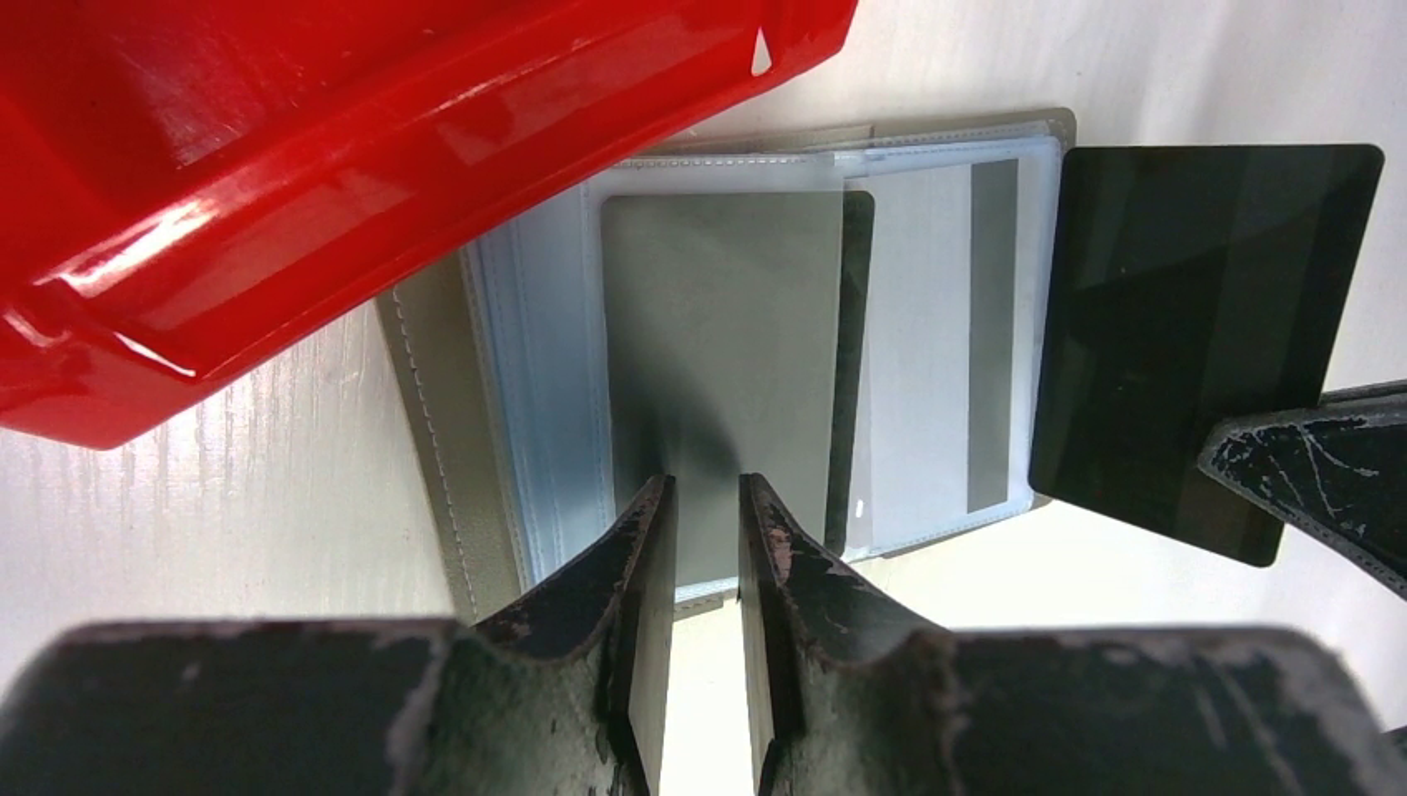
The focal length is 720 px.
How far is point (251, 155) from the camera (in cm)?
7.8
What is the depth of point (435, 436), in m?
0.13
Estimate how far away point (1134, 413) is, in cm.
16.1
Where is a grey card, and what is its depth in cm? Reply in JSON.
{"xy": [720, 261], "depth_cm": 13.6}
